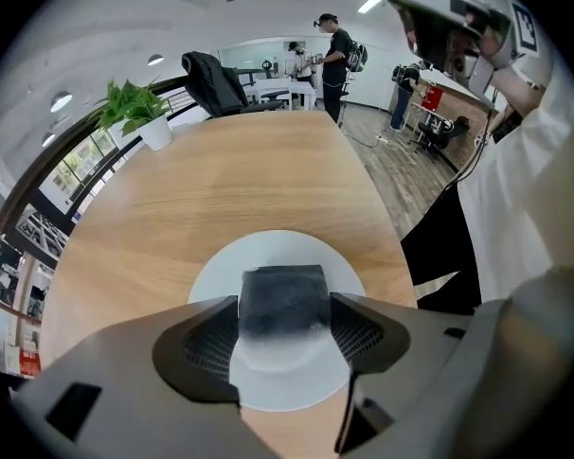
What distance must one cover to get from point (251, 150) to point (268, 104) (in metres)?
0.635

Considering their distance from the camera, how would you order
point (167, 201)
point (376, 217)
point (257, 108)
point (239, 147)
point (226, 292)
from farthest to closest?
1. point (257, 108)
2. point (239, 147)
3. point (167, 201)
4. point (376, 217)
5. point (226, 292)

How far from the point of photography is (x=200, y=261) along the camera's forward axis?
148mm

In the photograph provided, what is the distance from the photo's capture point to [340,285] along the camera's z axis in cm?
12.8

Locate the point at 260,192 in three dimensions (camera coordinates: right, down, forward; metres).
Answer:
(-0.038, -0.054, 0.205)

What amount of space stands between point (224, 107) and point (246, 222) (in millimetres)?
1110

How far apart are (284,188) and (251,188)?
0.051m

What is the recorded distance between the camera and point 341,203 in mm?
189

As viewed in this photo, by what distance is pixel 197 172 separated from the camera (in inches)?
9.61

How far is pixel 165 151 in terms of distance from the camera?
12.97 inches

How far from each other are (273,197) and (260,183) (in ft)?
0.128

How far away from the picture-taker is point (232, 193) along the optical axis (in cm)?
20.6

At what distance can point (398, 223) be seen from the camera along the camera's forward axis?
1.206m

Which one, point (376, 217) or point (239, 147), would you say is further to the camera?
point (239, 147)

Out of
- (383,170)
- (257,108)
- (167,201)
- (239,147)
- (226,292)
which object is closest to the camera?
(226,292)

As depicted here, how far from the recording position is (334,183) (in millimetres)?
212

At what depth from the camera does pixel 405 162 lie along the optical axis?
1888 mm

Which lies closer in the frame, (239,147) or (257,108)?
(239,147)

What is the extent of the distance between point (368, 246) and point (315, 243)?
0.212 ft

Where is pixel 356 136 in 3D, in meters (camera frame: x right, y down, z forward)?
(1.339, -1.778, 2.310)

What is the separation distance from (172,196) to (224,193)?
0.105 metres

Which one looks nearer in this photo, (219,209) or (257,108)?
(219,209)

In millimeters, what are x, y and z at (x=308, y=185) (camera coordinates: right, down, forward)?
(32, -66, 210)
